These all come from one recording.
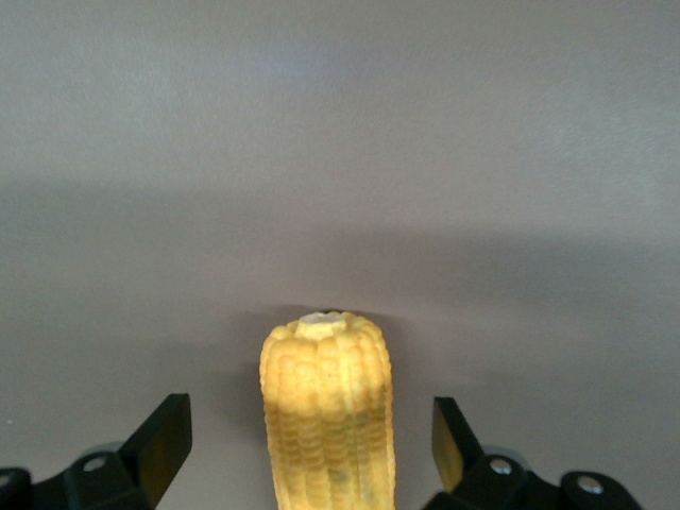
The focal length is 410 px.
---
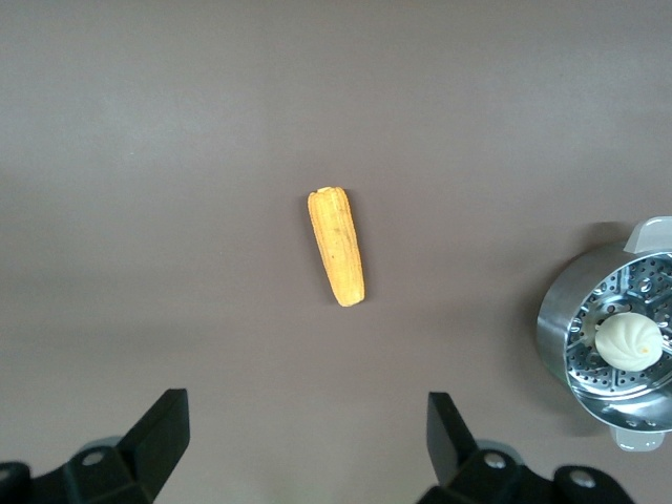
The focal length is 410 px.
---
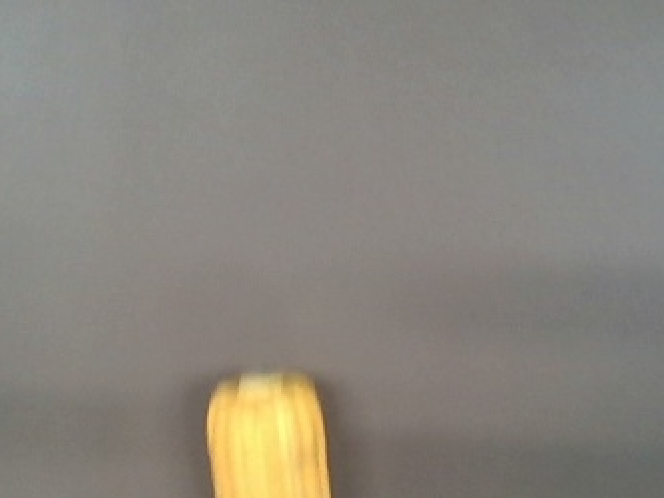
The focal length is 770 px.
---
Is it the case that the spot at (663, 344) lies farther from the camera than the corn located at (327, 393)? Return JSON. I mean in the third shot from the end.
{"value": true}
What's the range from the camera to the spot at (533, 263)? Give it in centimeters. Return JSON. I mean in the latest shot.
{"value_cm": 35}
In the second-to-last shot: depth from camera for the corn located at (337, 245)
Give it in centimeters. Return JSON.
{"value_cm": 51}
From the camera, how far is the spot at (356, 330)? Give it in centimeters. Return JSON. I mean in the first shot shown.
{"value_cm": 15}
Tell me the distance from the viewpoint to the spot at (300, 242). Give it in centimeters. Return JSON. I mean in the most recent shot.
{"value_cm": 35}
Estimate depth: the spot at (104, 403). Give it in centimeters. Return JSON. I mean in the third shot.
{"value_cm": 36}
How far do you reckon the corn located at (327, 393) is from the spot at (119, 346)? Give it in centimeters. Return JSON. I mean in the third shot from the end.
{"value_cm": 11}
